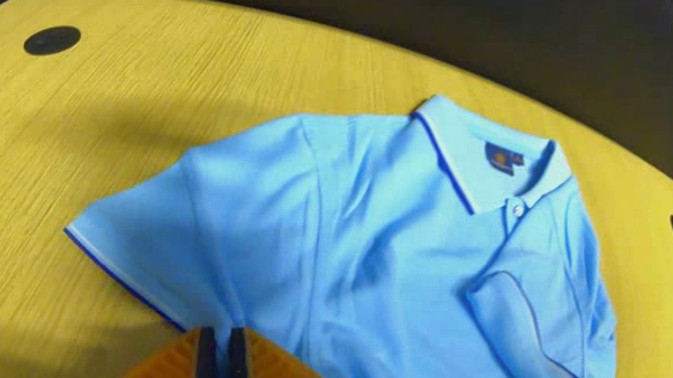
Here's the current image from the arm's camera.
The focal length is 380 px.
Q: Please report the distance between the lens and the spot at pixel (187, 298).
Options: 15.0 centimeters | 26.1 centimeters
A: 15.0 centimeters
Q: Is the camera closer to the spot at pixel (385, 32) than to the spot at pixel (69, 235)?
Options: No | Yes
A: No
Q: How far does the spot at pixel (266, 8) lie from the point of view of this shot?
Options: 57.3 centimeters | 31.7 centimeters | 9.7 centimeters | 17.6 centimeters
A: 31.7 centimeters
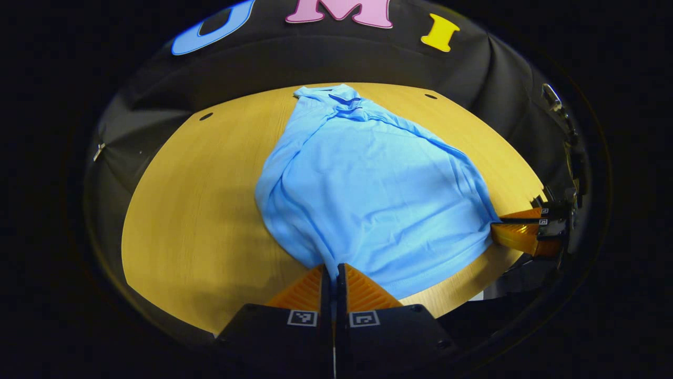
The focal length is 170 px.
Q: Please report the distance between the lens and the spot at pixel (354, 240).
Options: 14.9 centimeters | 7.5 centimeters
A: 14.9 centimeters
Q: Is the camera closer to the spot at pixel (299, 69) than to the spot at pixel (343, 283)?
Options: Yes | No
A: No
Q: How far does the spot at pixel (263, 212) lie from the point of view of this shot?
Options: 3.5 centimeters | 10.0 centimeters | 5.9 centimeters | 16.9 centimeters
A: 16.9 centimeters
